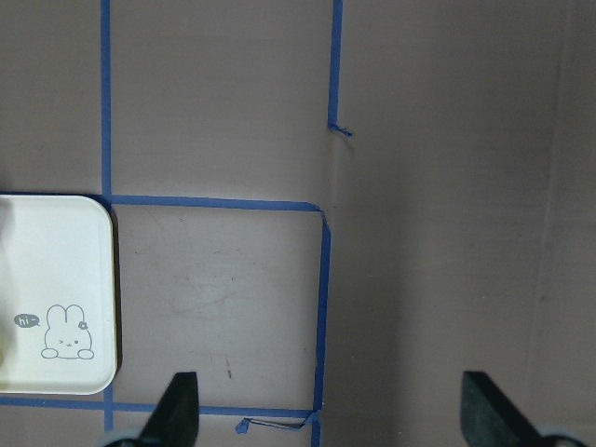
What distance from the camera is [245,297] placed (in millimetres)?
482

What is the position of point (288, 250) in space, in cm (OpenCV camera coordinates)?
(-1.3, 2.8, 47.5)

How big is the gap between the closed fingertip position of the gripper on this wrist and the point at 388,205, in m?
0.330

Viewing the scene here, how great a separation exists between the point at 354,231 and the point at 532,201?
196 millimetres

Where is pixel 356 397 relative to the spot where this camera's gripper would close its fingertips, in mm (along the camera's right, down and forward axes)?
(52, 140, 335)

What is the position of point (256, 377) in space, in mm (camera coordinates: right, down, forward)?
(-50, 174, 492)

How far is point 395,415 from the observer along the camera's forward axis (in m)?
0.498

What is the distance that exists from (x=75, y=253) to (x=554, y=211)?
1.725ft

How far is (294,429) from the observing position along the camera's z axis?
0.500 m

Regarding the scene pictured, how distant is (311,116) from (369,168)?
82 mm

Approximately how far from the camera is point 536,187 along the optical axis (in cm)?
46.7

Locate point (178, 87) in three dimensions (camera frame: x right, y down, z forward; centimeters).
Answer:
(-12.8, -14.6, 45.5)

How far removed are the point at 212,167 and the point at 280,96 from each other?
10.4 cm

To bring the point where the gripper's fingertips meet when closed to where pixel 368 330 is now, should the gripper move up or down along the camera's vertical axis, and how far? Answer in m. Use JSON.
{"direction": "down", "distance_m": 0.060}

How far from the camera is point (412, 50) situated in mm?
450

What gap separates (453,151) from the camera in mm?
463

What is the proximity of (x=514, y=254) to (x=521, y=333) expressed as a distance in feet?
0.301

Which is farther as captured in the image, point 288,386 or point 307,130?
point 288,386

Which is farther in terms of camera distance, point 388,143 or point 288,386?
point 288,386

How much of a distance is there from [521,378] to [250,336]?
1.024 feet

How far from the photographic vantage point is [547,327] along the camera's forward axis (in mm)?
486

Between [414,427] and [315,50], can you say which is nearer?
[315,50]

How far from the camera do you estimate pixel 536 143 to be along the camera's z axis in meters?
0.462

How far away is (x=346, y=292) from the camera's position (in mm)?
481

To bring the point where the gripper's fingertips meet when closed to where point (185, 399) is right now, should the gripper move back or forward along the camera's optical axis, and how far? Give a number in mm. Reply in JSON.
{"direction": "back", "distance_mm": 30}
